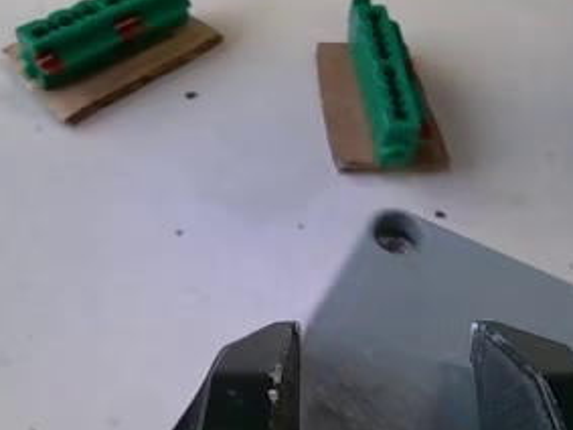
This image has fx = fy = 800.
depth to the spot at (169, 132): 19.1 cm
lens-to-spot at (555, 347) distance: 8.3 cm
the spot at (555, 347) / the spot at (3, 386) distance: 10.4 cm
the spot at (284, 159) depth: 18.9 cm
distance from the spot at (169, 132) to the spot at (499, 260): 9.3 cm
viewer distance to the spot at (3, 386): 14.6 cm
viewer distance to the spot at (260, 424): 7.0 cm
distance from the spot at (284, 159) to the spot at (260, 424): 12.3 cm
